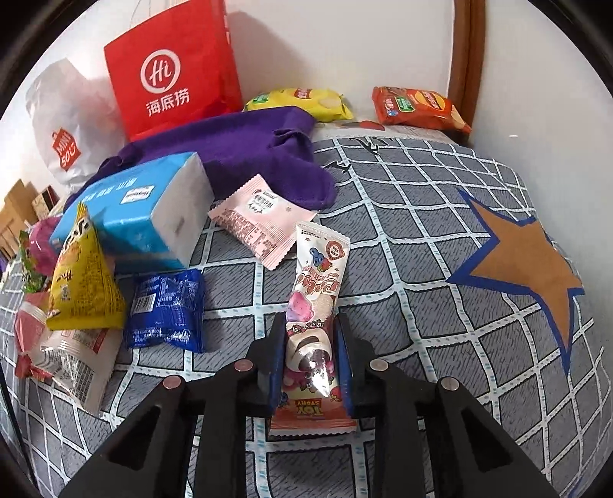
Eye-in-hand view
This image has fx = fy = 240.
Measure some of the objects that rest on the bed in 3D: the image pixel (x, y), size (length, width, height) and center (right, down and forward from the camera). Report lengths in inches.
blue snack packet: [168, 308]; [2.4, 1.9, 0.7]; [-3.5, 1.4, 4.8] in

